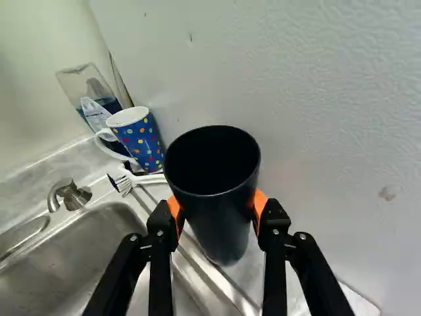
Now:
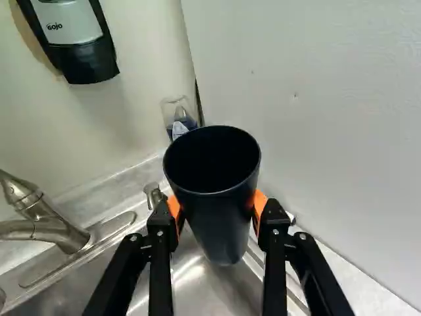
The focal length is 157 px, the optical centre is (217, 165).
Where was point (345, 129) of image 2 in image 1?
[245, 79]
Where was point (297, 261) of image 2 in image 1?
on the gripper
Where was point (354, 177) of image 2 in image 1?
[267, 144]
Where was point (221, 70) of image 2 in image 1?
[119, 22]
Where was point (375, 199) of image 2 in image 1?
[290, 168]
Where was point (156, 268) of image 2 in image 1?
on the gripper
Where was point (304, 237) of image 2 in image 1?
on the gripper
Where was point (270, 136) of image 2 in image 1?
[185, 105]
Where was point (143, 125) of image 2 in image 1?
[43, 106]
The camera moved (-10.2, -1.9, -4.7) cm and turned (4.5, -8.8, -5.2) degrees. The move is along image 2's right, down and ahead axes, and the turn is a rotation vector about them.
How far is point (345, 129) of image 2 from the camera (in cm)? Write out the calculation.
Same point in image 1: (245, 79)
Lens distortion: small
Without the rotation = (245, 79) rotated by (-4.5, 8.8, 5.2) degrees = (276, 95)
Disparity in x = 276 - 345 = -69 px
Pixels from centre = 276 - 217 = 59 px
Depth = (focal length * move right - pixels from centre * move ahead) / disparity = (157 * (-10.2) - 59 * (-4.7)) / (-69) = (-1601.4 - (-277.3)) / (-69) = -1324.1 / (-69) = 19.2 cm
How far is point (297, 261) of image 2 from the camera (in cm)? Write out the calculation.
Same point in image 1: it moves with the camera, so can't triangulate
Estimated depth ~ 11.2 cm
